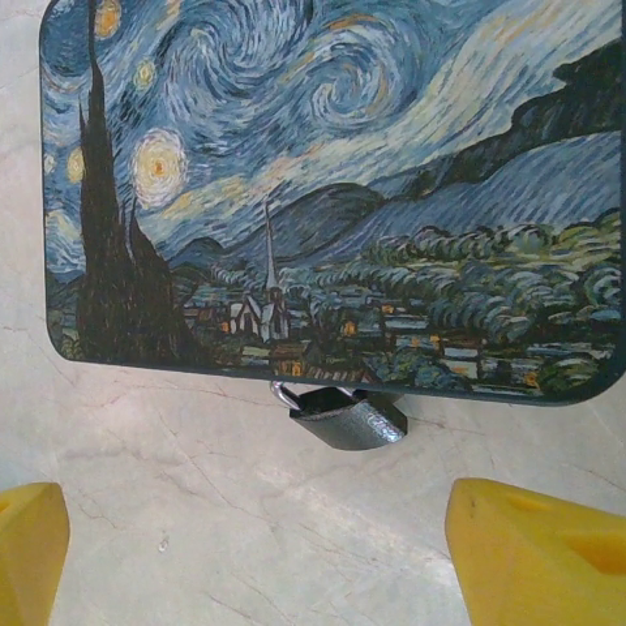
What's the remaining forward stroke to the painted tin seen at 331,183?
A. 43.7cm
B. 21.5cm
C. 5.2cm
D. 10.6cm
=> C
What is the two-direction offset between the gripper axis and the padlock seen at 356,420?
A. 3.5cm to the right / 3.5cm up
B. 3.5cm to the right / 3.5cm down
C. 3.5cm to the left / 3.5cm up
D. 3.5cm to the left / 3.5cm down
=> B
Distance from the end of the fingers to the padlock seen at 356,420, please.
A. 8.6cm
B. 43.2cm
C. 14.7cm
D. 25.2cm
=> A
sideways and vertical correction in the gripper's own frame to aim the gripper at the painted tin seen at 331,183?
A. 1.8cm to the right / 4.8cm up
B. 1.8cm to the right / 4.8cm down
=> A
